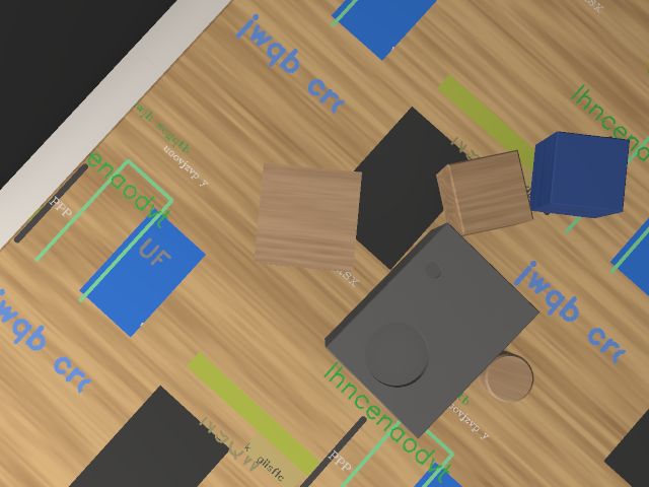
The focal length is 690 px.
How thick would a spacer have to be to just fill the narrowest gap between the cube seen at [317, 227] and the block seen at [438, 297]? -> 17 mm
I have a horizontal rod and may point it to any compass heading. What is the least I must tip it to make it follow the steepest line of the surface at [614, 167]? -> 0°
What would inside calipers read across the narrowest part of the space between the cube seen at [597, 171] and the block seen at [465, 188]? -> 10 mm
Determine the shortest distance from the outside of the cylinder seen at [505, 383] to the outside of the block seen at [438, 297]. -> 8 mm
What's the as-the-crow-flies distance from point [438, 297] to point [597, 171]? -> 110 mm
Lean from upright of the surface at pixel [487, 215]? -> 90°
